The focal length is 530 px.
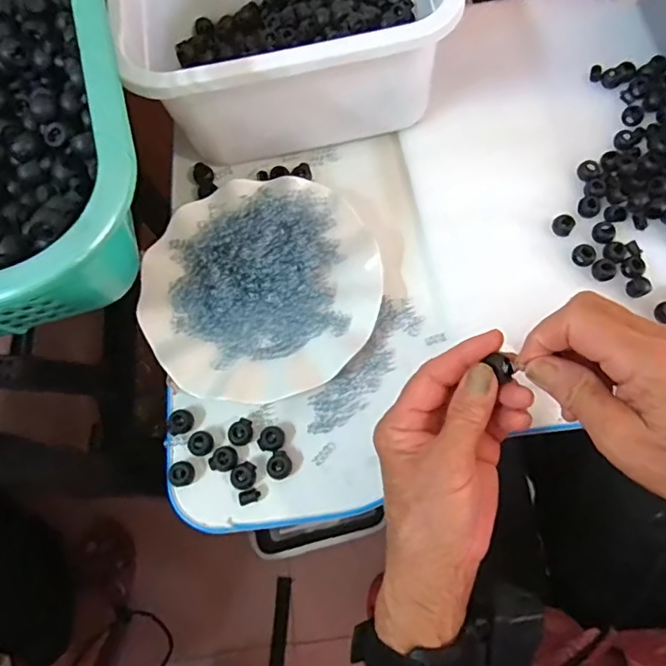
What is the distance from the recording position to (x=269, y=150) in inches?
18.21

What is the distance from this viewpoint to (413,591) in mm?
282

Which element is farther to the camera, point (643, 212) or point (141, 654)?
point (141, 654)

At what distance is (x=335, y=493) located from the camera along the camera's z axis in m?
0.385

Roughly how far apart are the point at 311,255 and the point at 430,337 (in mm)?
116

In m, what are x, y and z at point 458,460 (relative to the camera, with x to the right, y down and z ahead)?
(0.067, 0.067, 0.273)

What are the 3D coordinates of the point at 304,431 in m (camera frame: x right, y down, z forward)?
(-0.019, 0.072, 0.395)

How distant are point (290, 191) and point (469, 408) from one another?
24.6 centimetres

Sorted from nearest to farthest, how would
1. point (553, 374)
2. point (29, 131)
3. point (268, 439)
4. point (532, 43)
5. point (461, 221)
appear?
point (553, 374), point (29, 131), point (268, 439), point (461, 221), point (532, 43)

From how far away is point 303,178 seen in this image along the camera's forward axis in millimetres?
441

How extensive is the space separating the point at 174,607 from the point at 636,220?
0.985 metres

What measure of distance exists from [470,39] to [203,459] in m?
0.461

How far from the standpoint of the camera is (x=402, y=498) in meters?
0.281

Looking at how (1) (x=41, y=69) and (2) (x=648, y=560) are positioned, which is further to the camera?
(2) (x=648, y=560)

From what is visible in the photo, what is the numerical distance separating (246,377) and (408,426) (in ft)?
0.486

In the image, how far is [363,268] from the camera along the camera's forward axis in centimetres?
41.7

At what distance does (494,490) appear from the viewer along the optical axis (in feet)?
1.025

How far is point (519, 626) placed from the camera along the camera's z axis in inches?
11.52

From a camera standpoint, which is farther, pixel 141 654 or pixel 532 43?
pixel 141 654

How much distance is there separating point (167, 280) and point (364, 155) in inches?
8.07

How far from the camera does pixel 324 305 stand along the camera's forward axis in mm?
416

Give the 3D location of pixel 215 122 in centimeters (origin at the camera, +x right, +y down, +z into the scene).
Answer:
(-9.3, -17.0, 42.6)

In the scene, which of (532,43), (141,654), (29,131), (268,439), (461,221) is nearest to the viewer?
(29,131)
